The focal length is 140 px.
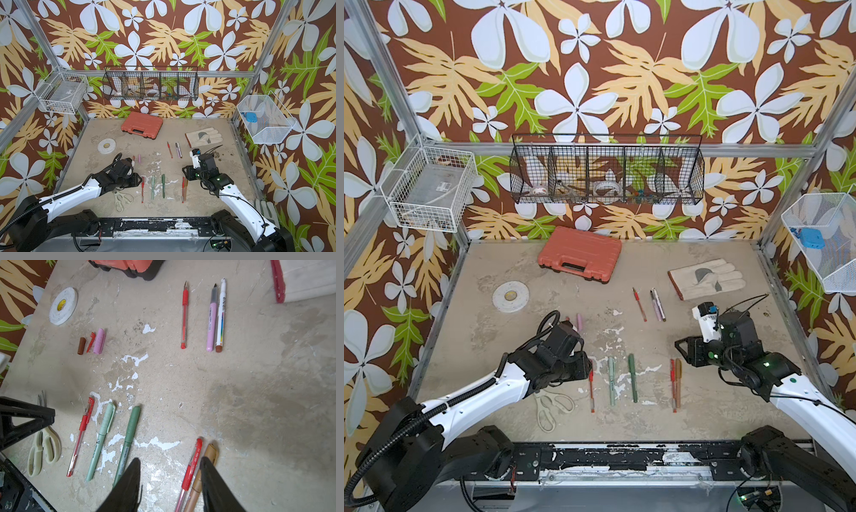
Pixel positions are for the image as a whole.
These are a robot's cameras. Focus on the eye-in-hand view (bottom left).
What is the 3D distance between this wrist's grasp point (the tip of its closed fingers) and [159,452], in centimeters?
14.1

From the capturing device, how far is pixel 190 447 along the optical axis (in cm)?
21.0

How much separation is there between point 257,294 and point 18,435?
42.0 centimetres

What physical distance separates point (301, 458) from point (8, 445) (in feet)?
1.260

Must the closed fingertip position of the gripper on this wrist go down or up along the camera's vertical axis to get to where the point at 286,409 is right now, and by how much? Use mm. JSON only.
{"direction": "up", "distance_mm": 22}

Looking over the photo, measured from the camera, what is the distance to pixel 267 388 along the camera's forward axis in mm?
190

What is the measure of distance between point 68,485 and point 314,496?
383mm

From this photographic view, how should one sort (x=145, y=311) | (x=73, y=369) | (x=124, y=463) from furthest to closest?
(x=73, y=369), (x=145, y=311), (x=124, y=463)

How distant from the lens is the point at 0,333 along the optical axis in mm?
518

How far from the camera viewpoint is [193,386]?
0.230m

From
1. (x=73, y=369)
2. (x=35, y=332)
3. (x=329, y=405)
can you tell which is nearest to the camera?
(x=329, y=405)

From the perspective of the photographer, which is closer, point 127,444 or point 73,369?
point 127,444

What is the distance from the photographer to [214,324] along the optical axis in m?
0.235

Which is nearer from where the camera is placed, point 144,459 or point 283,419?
point 283,419

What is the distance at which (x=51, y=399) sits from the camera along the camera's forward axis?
372mm

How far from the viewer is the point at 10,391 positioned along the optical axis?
18.42 inches

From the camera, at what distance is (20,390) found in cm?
44.5

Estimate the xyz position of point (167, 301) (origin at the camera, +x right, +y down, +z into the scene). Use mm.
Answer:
(-1, -164, 294)

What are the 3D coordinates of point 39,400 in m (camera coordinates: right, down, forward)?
(-0.350, 0.035, 0.386)

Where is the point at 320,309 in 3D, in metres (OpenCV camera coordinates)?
(0.203, -0.095, 0.187)

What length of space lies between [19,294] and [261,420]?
85.9cm

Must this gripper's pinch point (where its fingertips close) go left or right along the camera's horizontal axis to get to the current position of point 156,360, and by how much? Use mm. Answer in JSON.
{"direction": "left", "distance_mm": 21}

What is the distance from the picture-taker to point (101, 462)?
10.44 inches

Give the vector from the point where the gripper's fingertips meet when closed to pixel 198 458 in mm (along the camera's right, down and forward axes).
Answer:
(42, 41, 98)

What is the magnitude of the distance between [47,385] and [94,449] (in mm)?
254

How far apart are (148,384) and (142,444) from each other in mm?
99

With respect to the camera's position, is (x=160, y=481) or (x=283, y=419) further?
(x=160, y=481)
